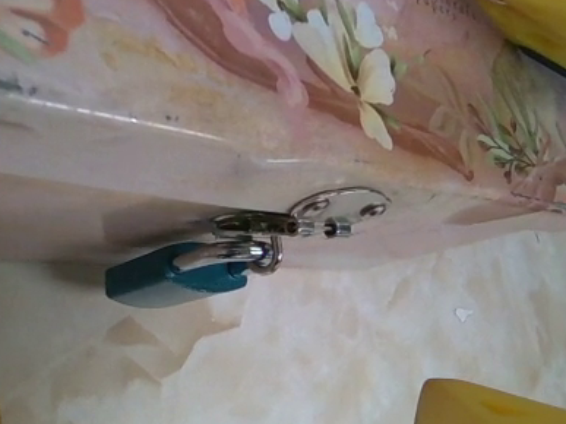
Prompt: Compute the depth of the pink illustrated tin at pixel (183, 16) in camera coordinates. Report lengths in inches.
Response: 3.0

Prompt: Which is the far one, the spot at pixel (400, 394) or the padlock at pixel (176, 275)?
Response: spot at pixel (400, 394)

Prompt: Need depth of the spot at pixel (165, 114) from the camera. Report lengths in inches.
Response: 2.7

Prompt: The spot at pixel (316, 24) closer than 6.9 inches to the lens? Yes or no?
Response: yes

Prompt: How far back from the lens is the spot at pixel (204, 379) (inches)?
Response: 6.5

